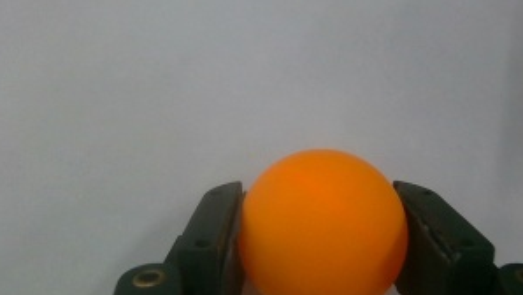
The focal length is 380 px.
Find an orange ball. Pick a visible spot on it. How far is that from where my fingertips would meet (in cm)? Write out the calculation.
Where the fingertips would meet: at (311, 214), depth ≈ 11.4 cm
Orange ball: at (323, 229), depth ≈ 6.7 cm
Ahead = object depth - fingertip depth = 6.7 - 11.4 = -4.7 cm
Right of the fingertips ≈ -0.2 cm
Down from the fingertips ≈ 0.0 cm
Straight-line distance = √(ahead² + right² + down²) = √((-4.7)² + (-0.2)² + 0.0²) = 4.7 cm
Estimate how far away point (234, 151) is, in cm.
13.0
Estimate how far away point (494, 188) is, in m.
0.136
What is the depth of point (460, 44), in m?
0.178
